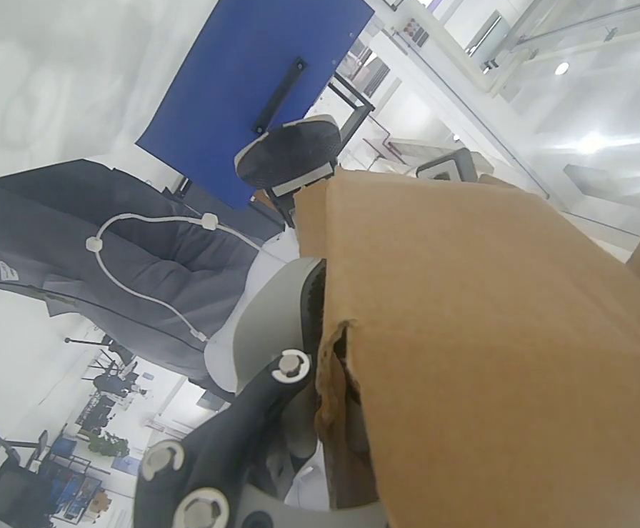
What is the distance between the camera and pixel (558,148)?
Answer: The photo places pixel (558,148) at a depth of 5.31m.
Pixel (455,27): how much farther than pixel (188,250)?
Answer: The depth gap between pixel (188,250) and the farther pixel (455,27) is 4.86m.
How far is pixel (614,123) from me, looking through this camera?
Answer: From where the picture was taken, pixel (614,123) is about 4.45m away.
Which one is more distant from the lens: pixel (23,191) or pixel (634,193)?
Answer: Given pixel (23,191) and pixel (634,193), the farther one from the lens is pixel (634,193).
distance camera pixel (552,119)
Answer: Relative to the camera, pixel (552,119) sits at a depth of 5.42m.
